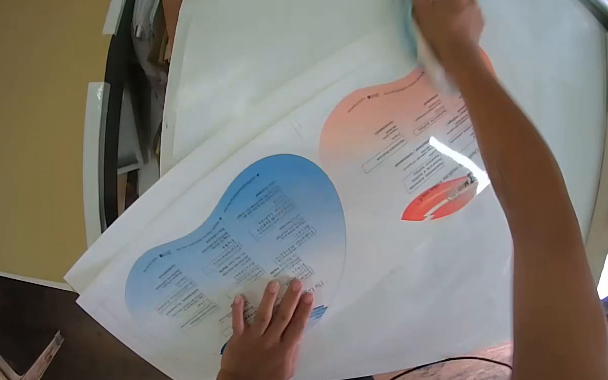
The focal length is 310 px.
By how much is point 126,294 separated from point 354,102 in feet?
1.20

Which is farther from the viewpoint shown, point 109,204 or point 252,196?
point 109,204

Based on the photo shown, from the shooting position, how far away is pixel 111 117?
368mm

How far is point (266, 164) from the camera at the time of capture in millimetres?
344

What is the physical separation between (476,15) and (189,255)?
17.95 inches

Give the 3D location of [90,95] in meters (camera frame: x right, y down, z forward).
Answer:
(-0.282, -0.126, 0.320)

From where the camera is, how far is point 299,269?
1.230ft

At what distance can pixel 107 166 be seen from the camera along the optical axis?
37.6cm

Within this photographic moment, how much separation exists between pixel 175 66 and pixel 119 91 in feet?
0.50

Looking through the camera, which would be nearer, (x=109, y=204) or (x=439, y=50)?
(x=439, y=50)

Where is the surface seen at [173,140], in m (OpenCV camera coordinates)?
(-0.145, -0.055, 0.318)

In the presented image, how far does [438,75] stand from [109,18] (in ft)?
1.44

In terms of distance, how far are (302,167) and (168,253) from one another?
0.615 ft

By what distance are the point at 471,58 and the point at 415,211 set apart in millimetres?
212

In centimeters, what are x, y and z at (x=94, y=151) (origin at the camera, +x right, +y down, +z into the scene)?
(-27.4, -5.3, 33.3)

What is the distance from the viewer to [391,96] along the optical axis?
0.36 meters

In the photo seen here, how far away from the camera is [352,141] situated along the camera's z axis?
361mm

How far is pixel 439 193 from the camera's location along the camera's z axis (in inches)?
15.58

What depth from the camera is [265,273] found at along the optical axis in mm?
365

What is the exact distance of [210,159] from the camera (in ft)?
1.08

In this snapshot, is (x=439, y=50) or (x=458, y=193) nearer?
(x=439, y=50)
